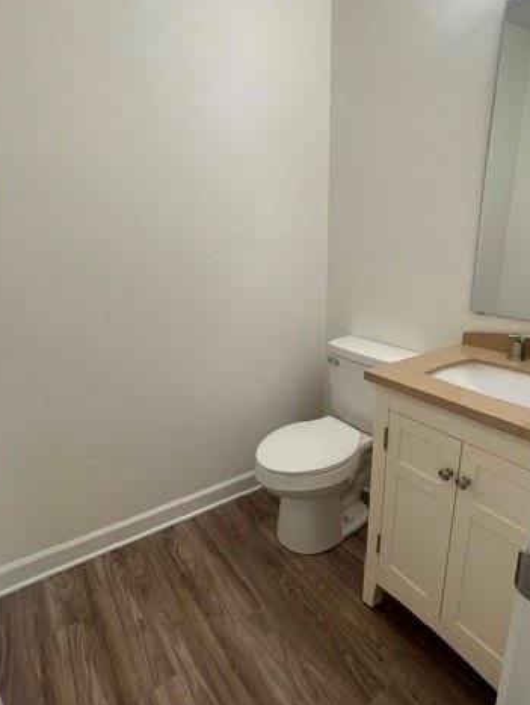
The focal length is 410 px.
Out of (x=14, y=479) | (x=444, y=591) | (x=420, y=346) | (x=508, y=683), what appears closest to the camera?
(x=508, y=683)

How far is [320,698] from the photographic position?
4.00 feet

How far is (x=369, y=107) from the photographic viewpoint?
1729 mm

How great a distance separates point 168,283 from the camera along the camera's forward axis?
5.40 ft

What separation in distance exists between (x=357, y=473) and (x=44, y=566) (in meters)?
1.37

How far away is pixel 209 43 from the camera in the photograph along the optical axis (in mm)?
1516

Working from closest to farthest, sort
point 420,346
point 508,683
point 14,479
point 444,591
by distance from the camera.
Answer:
1. point 508,683
2. point 444,591
3. point 14,479
4. point 420,346

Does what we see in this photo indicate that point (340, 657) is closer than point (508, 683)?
No

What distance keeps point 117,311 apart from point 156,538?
103cm

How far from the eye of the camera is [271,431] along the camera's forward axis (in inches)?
84.2

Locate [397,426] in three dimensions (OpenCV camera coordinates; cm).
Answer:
(40, 22, 126)

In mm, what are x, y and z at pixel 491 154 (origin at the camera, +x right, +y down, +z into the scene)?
(749, -660, 1393)

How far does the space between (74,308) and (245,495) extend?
4.11ft

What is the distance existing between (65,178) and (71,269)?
31 cm

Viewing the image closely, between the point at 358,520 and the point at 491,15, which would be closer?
the point at 491,15

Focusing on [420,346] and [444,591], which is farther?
[420,346]

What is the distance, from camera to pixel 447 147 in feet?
4.94

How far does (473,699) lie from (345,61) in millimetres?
2353

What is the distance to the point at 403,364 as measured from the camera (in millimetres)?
1363

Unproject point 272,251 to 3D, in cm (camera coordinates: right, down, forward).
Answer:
(3, -47, 190)

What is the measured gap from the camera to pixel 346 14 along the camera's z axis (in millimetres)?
1721

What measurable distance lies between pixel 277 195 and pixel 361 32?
0.71 metres

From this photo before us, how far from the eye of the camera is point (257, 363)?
1.99 m
